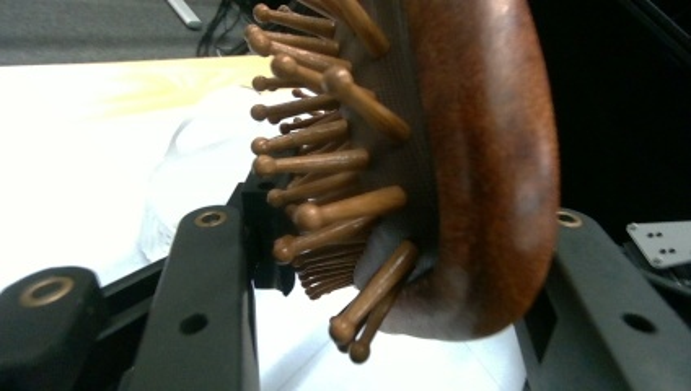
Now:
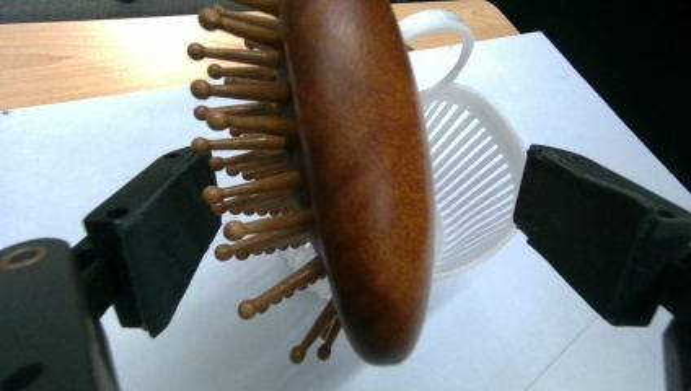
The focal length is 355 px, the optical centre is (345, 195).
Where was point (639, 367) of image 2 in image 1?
hidden
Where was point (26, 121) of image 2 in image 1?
out of view
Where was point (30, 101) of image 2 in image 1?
out of view
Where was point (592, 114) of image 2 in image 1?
hidden
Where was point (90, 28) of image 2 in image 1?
out of view
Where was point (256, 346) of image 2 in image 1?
hidden
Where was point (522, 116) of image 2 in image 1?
hidden
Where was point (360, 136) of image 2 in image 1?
moved
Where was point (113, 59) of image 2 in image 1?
out of view
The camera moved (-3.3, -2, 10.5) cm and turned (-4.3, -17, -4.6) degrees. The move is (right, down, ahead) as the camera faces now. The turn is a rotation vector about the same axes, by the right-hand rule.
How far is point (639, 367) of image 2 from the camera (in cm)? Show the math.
Same point in image 1: hidden, so can't triangulate
Estimated depth ≈ 27.6 cm
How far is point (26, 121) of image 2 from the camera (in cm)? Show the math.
Same point in image 1: out of view, so can't triangulate
Estimated depth ≈ 21.3 cm
